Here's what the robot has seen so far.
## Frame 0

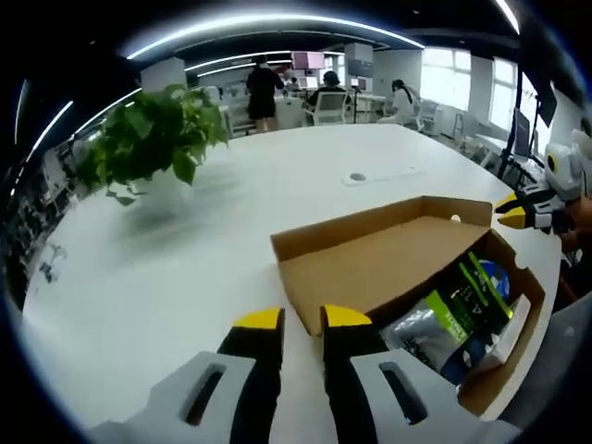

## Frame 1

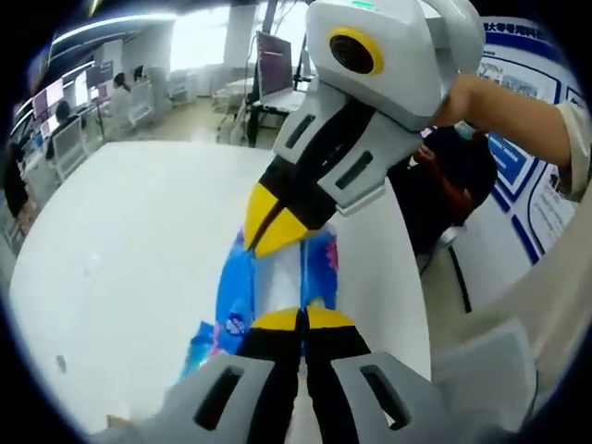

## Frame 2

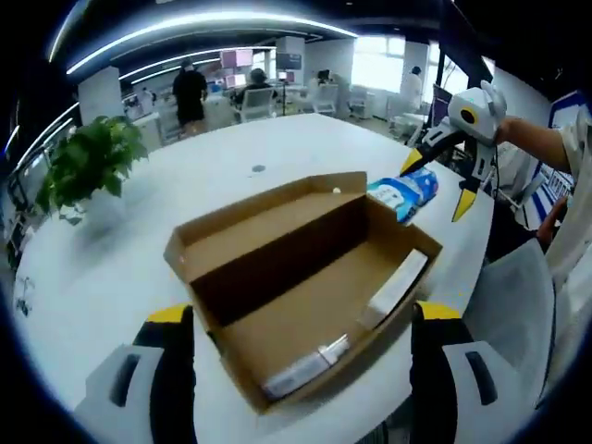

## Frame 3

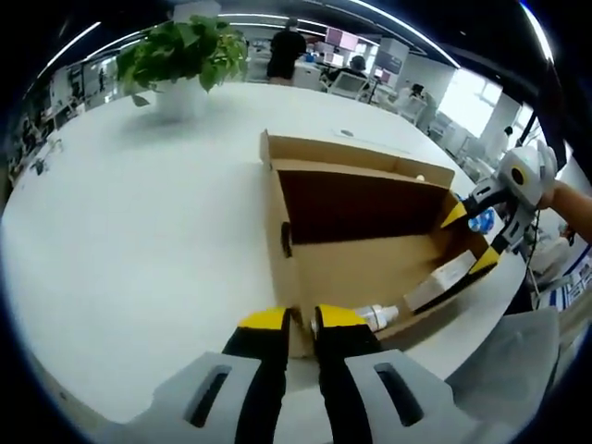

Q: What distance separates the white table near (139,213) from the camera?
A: 20.4 cm
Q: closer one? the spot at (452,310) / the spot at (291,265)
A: the spot at (291,265)
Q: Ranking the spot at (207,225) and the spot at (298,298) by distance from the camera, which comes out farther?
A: the spot at (207,225)
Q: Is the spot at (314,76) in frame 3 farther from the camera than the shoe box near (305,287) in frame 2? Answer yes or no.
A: yes
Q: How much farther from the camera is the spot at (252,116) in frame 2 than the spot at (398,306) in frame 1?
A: 211.6 cm
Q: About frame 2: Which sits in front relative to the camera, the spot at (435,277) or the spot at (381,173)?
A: the spot at (435,277)
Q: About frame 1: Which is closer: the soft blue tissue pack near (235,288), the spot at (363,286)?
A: the soft blue tissue pack near (235,288)
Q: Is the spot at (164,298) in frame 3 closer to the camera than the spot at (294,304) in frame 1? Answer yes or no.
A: no
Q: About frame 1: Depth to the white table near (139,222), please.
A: 28.0 cm
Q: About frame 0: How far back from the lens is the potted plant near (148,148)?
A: 25.1 cm
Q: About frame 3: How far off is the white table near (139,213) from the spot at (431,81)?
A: 644.1 cm
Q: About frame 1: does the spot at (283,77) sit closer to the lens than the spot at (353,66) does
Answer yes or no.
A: no
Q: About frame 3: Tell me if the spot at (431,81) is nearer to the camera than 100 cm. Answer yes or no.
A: no
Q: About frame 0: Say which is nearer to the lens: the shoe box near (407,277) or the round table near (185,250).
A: the shoe box
